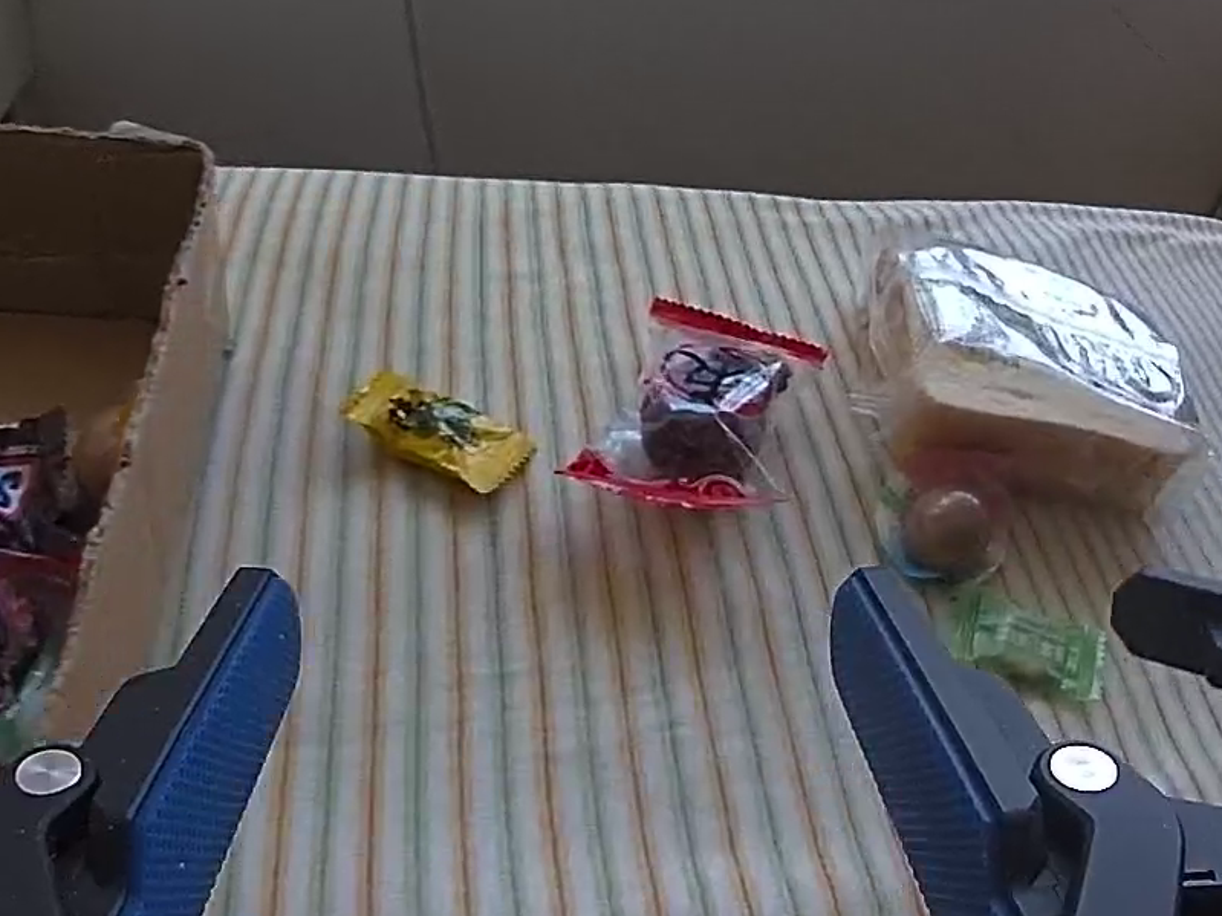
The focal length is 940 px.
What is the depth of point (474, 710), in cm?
19.5
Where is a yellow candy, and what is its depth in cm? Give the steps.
Location: (427, 427)
Opposite edges: (353, 395), (518, 469)
Apparent span = sqrt((518 - 353)^2 + (469 - 395)^2) = 181 px
Physical span ≈ 4.8 cm
Depth = focal length * physical span / apparent span = 940 * 4.8 / 181 = 24.9 cm
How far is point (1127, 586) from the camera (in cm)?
14.7
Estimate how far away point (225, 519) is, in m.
0.222
